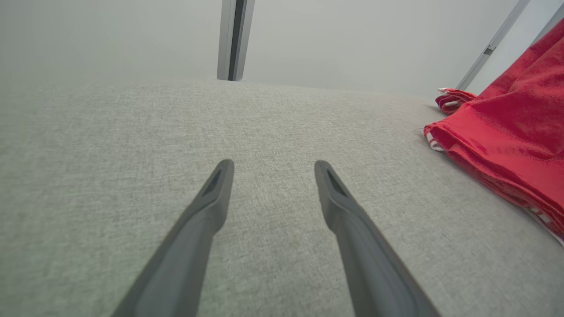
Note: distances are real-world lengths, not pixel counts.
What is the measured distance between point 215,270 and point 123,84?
0.714 ft

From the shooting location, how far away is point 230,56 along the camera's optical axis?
55.3 cm

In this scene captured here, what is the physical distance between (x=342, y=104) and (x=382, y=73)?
0.583 m

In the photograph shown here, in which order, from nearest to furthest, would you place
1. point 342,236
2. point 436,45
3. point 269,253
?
point 342,236
point 269,253
point 436,45

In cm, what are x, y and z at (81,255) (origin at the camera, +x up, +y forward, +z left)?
(-4.4, 8.7, 8.5)

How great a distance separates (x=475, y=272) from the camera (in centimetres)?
12.7

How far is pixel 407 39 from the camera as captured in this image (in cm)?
70.5

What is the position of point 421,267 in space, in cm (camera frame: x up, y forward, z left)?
(-6.7, 12.1, -8.1)

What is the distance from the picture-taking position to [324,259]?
0.365 ft

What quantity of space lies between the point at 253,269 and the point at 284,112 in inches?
6.51

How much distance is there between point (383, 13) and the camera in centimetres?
61.4

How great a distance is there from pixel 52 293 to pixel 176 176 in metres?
0.071

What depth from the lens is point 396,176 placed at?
0.598 feet

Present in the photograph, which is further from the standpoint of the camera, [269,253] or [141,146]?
[141,146]

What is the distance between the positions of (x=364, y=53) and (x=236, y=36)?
40.7 centimetres

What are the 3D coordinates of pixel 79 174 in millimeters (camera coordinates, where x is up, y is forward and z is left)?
(-13, 117, 113)

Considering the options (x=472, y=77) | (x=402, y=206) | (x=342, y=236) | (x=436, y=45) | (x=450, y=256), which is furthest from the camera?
(x=472, y=77)

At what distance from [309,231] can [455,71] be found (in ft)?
3.665

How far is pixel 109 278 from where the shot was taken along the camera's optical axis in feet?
0.274

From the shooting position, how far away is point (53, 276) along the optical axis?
79 mm

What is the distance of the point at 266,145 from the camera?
17.5cm

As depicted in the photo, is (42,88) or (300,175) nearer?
(300,175)

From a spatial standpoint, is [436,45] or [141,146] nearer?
[141,146]
